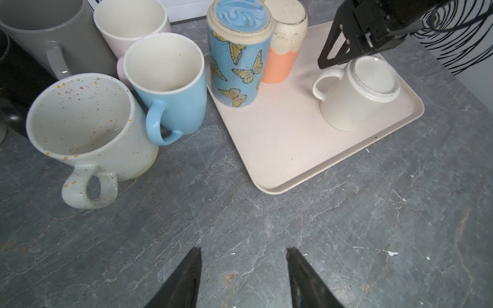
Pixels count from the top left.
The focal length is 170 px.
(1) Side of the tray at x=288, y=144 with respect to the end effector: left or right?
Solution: Right
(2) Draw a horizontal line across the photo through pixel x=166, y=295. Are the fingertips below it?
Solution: No
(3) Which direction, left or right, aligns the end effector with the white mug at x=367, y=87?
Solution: Right
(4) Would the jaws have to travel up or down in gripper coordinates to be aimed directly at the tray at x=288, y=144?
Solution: Down
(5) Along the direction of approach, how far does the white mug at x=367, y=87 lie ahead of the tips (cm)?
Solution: Roughly 19 centimetres
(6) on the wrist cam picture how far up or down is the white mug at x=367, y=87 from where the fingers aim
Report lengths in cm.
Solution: Up by 6 centimetres
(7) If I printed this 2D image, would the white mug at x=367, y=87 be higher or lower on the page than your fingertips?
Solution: Higher
